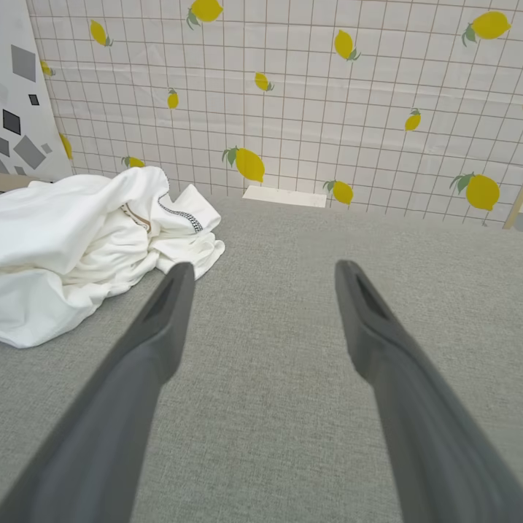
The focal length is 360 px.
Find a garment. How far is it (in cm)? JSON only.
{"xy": [33, 249], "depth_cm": 24.3}
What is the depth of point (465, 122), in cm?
77.9
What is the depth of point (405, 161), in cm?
85.6
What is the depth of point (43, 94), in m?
0.97
